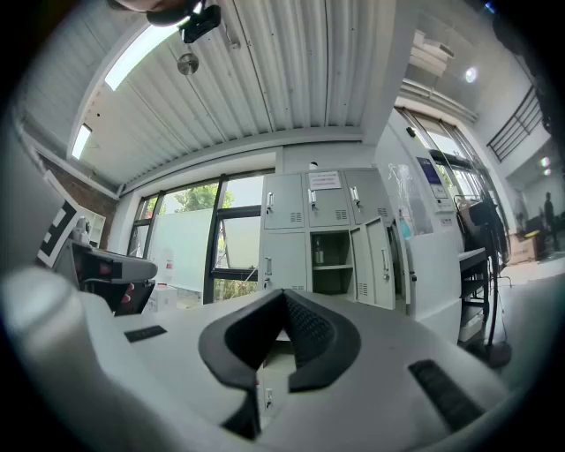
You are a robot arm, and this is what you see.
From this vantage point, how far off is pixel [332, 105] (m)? 1.28
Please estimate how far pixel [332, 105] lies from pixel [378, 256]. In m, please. 1.78
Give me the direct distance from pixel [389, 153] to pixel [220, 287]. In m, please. 2.94
